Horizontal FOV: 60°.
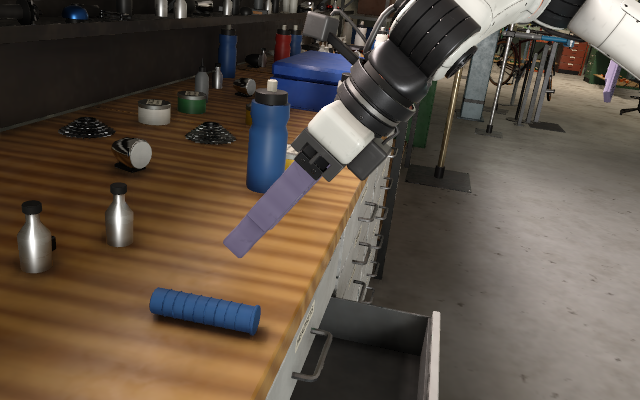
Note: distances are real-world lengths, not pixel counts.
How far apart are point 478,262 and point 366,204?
1.705 m

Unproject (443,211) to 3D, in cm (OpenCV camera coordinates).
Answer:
(82.7, 7.7, 368.3)

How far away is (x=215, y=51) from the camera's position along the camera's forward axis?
2.267 metres

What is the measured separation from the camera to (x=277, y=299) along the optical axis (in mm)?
684

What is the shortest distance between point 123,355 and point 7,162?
2.163ft

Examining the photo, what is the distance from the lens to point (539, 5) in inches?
23.32

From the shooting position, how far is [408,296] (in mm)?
2571

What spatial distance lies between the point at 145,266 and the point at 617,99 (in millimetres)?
11319

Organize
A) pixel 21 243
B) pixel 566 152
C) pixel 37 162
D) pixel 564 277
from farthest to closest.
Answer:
1. pixel 566 152
2. pixel 564 277
3. pixel 37 162
4. pixel 21 243

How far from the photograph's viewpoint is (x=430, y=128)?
609.6 cm

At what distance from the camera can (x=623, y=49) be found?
622 millimetres

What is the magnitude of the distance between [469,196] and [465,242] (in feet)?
2.886

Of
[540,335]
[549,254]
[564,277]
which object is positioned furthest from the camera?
[549,254]

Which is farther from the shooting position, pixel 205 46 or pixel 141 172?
pixel 205 46

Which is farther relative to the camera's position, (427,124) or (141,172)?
(427,124)

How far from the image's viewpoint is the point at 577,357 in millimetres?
2253

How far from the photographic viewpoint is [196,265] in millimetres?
742

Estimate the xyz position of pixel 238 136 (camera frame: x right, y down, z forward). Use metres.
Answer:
(-0.205, -0.160, 1.386)

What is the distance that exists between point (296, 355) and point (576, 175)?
15.513ft

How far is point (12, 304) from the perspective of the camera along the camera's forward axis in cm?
61.4

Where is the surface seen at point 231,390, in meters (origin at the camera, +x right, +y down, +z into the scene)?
(-0.084, 0.181, 0.523)

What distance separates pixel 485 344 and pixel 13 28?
78.96 inches

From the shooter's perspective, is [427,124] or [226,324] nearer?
[226,324]
